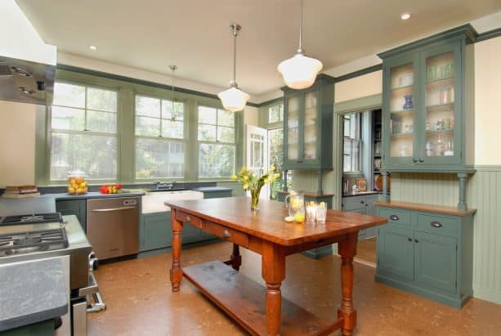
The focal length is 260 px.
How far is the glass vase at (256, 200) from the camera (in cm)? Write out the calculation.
Edges: (255, 188), (255, 210)
Actual size ≈ 20.1 cm
Apparent size = 210 - 188 = 22 px
Distance from the camera = focal length × actual size / apparent size = 260 × 20.1 / 22 = 237.5 cm
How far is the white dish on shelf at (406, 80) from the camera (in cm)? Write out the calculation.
Edges: (398, 80), (413, 80)
Actual size ≈ 16.8 cm
Apparent size = 413 - 398 = 15 px
Distance from the camera = focal length × actual size / apparent size = 260 × 16.8 / 15 = 291.2 cm
